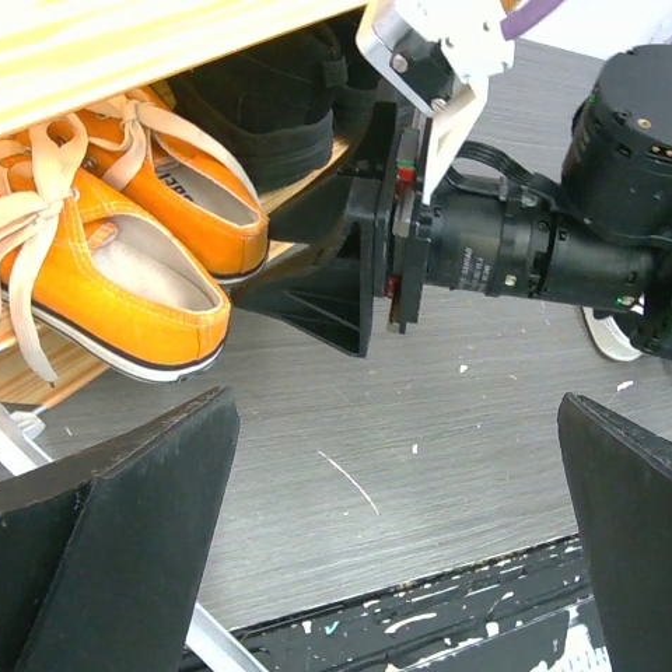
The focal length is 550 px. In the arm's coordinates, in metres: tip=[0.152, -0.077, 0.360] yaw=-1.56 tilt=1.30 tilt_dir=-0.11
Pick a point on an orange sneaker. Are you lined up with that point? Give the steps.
Orange sneaker: pixel (147, 153)
Spot straight below the gripper: (216, 508)
Gap right in the picture ≈ -0.087 m
Gap up in the picture ≈ 0.166 m
Picture right, in the arm's axes = (cos(yaw), sin(yaw)) = (cos(-1.56), sin(-1.56)) = (0.011, -1.000)
Picture up, in the arm's axes = (-sin(yaw), cos(yaw)) = (1.000, 0.011)
Move = gap right * picture right + gap up * picture up = -0.087 * (0.011, -1.000) + 0.166 * (1.000, 0.011) = (0.165, 0.089) m
Goal = tip + move = (0.152, -0.077) + (0.165, 0.089) = (0.317, 0.012) m
Distance to move = sqrt(0.165^2 + 0.089^2) = 0.187 m
Lined up (within 0.02 m)? 0.187 >= 0.02, so no
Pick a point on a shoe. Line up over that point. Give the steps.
Shoe: pixel (51, 241)
Spot straight below the gripper: (216, 508)
Gap right in the picture ≈ -0.120 m
Gap up in the picture ≈ 0.102 m
Picture right, in the arm's axes = (cos(yaw), sin(yaw)) = (cos(-1.56), sin(-1.56)) = (0.011, -1.000)
Picture up, in the arm's axes = (-sin(yaw), cos(yaw)) = (1.000, 0.011)
Move = gap right * picture right + gap up * picture up = -0.120 * (0.011, -1.000) + 0.102 * (1.000, 0.011) = (0.101, 0.121) m
Goal = tip + move = (0.152, -0.077) + (0.101, 0.121) = (0.253, 0.044) m
Distance to move = sqrt(0.101^2 + 0.121^2) = 0.158 m
Lined up before the move (within 0.02 m)? 0.158 >= 0.02, so no
